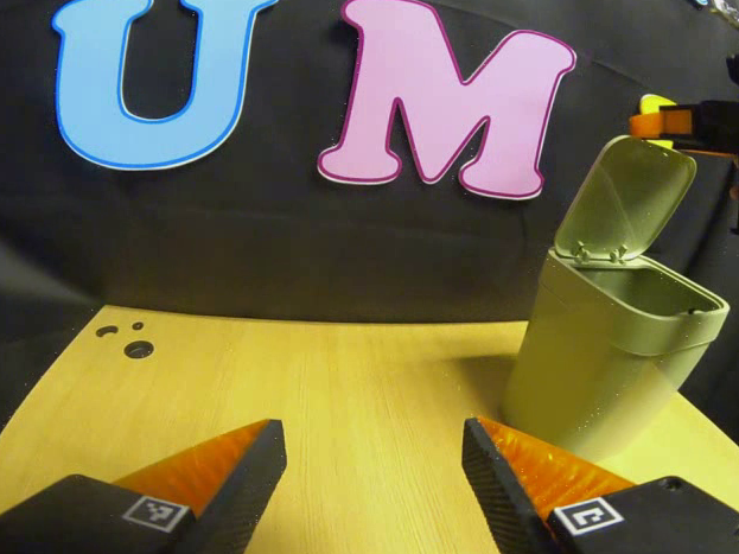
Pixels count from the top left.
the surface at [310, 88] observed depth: 16.2 inches.
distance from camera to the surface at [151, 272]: 22.2 inches.
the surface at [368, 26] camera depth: 14.5 inches.
